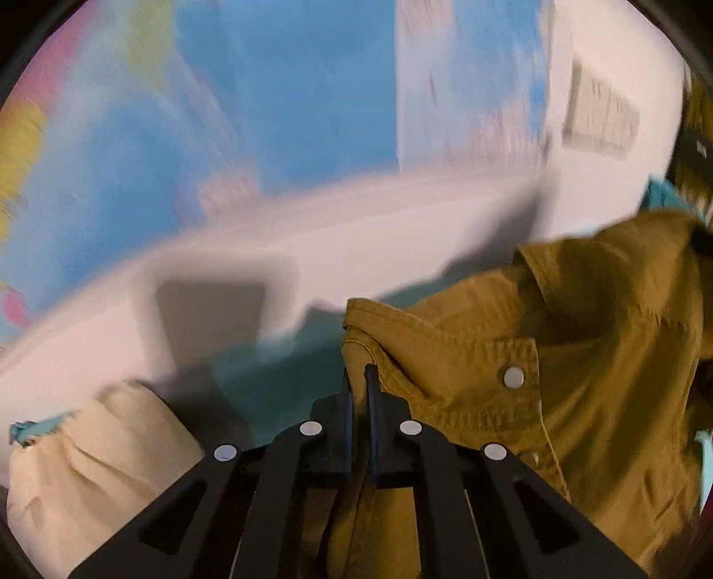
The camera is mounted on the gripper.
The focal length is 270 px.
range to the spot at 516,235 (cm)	25
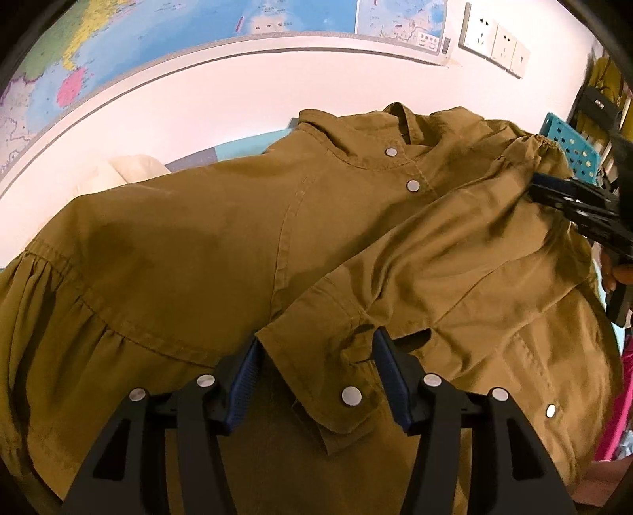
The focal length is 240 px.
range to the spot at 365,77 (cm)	23
